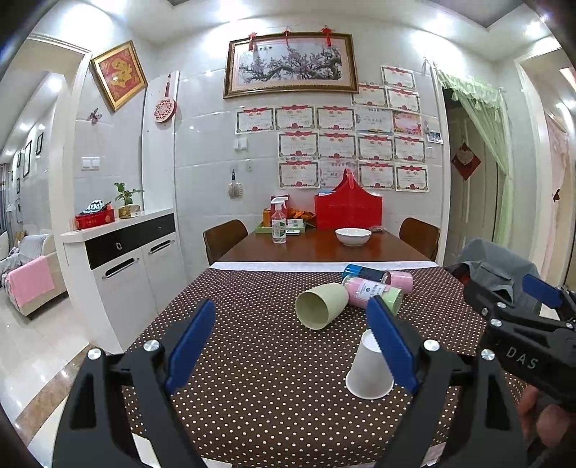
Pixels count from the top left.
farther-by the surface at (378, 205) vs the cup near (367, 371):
1.04 meters
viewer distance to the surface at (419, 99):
1.21 meters
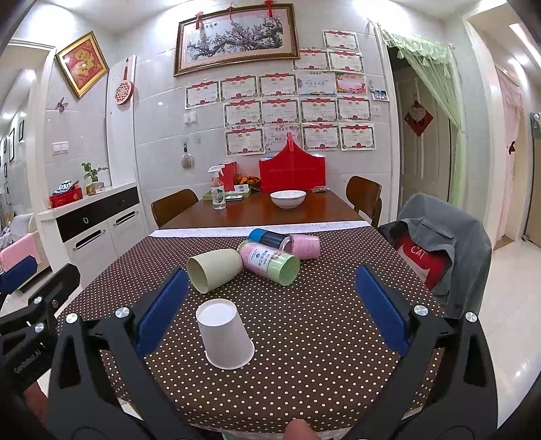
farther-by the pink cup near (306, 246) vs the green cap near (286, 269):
0.08 meters
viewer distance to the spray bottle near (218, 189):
1.00 meters
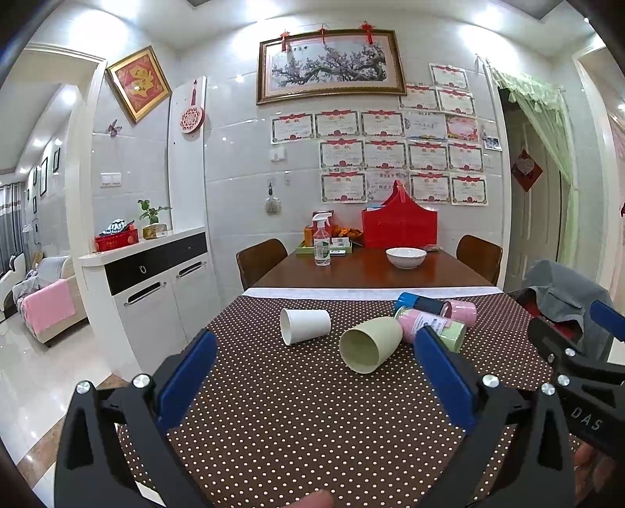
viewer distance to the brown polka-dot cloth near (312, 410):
0.29 meters
